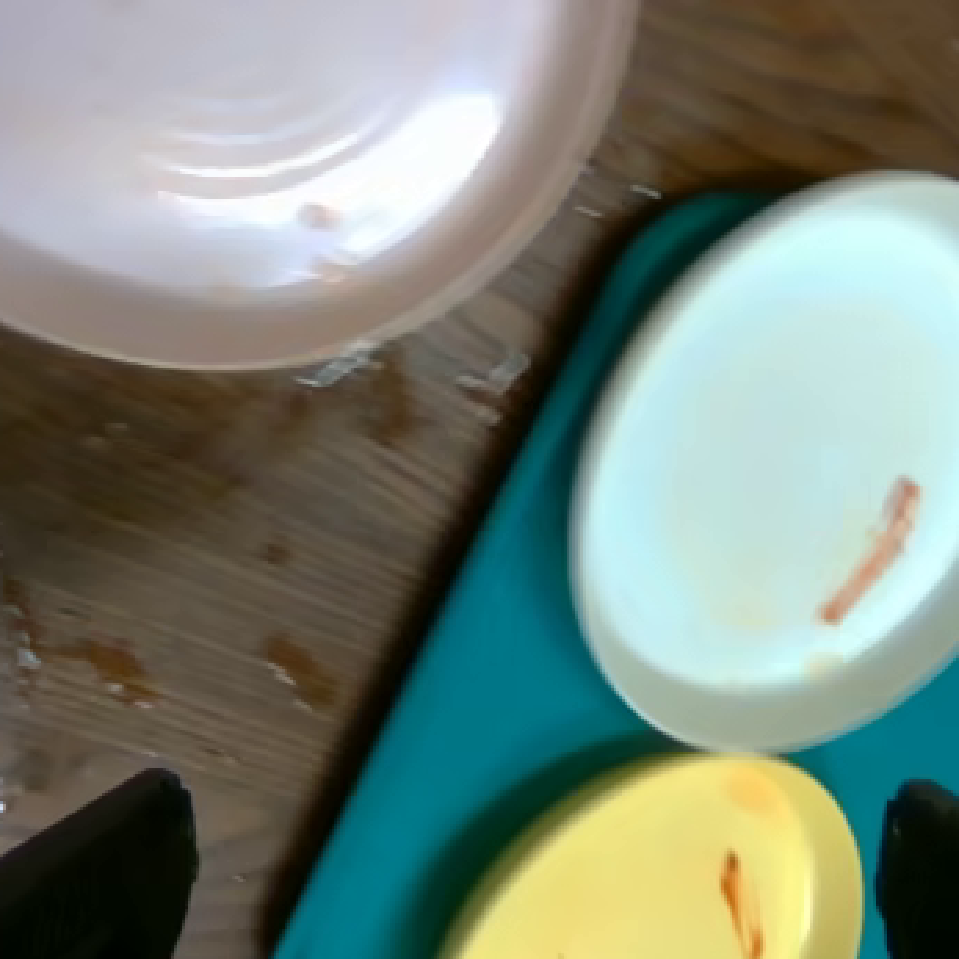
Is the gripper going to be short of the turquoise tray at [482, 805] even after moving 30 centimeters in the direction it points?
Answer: no
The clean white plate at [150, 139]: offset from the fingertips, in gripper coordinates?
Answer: 8.2 centimeters to the left / 5.7 centimeters up / 13.4 centimeters forward
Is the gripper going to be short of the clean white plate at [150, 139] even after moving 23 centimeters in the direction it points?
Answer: no
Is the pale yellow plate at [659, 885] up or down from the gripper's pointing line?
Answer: down
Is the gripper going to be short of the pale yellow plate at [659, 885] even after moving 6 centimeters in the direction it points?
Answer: yes
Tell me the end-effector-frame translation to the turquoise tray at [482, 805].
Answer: 1.7 centimeters to the left / 14.0 centimeters down / 14.2 centimeters forward
